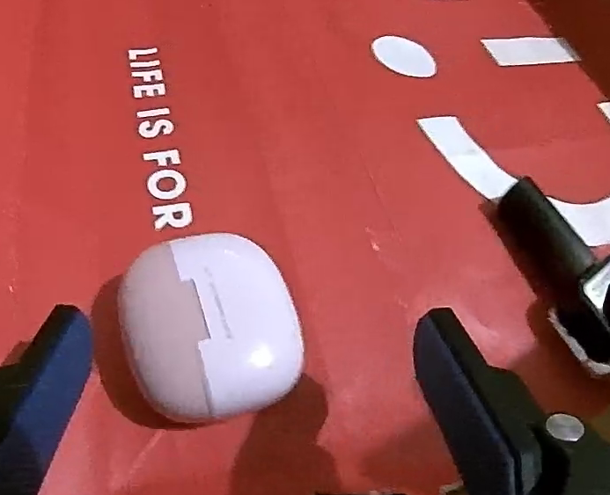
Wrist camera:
Estimate the camera's range to pixel (427, 70). In m, please. Number only.
0.239
Estimate the camera's range to pixel (371, 327). In m, please. Number only.
0.164
Estimate the camera's range to pixel (495, 45). In m, please. Number only.
0.264
Estimate the camera's range to pixel (9, 212). In m, please. Number only.
0.148
Estimate the camera's range to pixel (180, 338). In m, please. Number only.
0.128
